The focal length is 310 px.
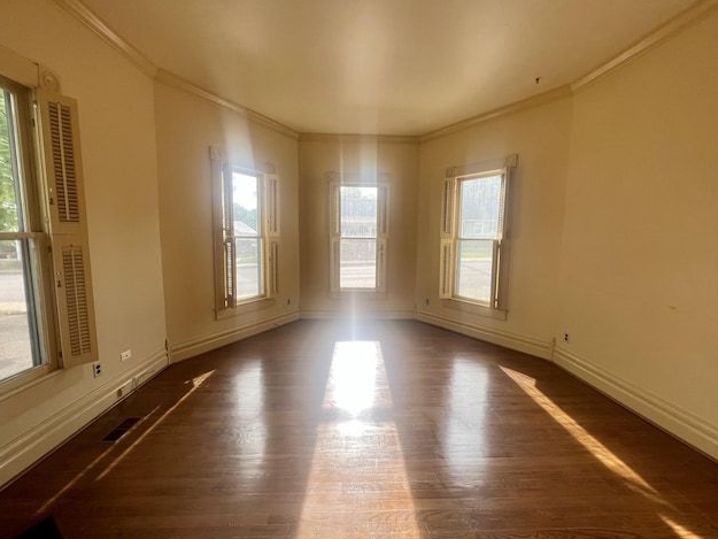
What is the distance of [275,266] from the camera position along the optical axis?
4228 millimetres

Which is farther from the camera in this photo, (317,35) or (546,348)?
(546,348)

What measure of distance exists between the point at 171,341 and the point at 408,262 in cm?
318

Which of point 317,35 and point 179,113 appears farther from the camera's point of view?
point 179,113

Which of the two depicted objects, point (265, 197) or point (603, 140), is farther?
point (265, 197)

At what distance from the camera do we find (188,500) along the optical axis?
155cm

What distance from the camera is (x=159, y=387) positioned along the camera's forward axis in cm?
266

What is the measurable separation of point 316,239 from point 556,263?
3041 millimetres

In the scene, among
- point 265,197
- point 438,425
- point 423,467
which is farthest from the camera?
point 265,197

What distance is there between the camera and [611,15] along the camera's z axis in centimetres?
202

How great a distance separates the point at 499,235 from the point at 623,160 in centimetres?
133

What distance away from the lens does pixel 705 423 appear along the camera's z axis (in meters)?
1.94

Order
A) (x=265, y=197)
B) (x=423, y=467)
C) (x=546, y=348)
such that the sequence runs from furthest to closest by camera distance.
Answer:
(x=265, y=197) → (x=546, y=348) → (x=423, y=467)

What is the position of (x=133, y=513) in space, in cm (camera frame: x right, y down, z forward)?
(-106, 115, 148)

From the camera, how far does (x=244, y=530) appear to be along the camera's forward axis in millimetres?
1404

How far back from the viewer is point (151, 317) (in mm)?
2813

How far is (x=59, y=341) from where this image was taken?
1.90m

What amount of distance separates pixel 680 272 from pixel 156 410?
12.4ft

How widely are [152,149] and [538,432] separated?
379 cm

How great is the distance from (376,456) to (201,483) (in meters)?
0.96

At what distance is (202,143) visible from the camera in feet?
10.6

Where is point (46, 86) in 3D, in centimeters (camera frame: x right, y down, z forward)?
(-178, -104, 178)

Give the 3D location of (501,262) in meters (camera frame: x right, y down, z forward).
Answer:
(1.64, -0.08, 3.62)
